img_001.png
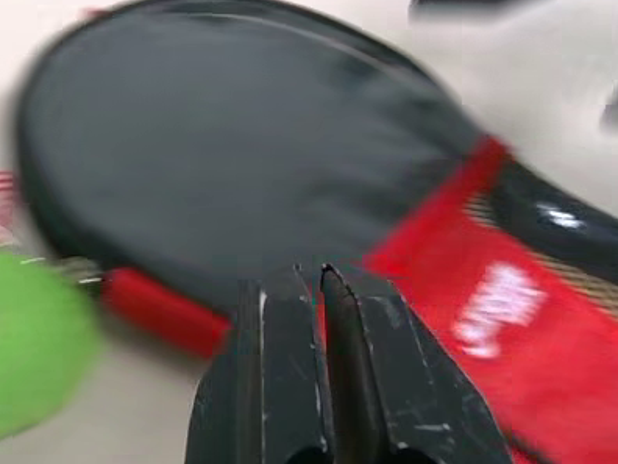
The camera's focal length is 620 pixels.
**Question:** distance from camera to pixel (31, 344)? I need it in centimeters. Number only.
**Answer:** 15.2

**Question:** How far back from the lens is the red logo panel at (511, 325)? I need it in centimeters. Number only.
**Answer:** 18.1

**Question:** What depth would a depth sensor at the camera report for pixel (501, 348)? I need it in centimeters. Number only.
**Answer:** 17.5

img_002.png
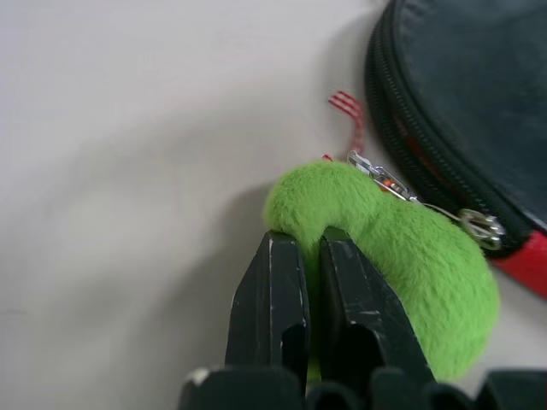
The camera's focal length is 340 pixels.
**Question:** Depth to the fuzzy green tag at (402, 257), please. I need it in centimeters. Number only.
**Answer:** 8.9

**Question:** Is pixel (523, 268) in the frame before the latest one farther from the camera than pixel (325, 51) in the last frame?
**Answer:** Yep.

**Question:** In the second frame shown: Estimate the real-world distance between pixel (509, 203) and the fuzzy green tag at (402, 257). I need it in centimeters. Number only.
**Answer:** 4.2

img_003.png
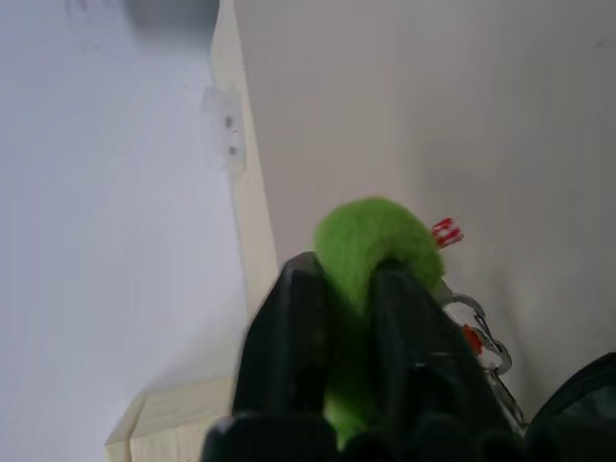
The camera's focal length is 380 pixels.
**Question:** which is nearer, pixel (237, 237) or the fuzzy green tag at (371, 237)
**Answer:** fuzzy green tag at (371, 237)

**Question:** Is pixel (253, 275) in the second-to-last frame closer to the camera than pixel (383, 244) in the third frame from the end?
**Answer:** Yep.

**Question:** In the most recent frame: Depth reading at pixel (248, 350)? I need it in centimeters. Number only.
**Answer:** 6.6

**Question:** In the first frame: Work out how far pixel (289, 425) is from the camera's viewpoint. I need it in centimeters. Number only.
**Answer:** 6.1

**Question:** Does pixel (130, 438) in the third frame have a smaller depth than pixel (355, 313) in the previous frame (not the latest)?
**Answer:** Nope.

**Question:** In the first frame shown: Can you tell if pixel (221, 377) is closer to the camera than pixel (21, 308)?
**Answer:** Yep.

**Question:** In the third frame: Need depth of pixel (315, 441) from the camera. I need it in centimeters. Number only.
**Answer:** 5.3

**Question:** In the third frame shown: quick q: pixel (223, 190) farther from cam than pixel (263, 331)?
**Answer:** Yep.

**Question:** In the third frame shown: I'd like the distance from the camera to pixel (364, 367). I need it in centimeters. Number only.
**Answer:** 7.5

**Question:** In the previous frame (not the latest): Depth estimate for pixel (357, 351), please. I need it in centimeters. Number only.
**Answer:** 6.3

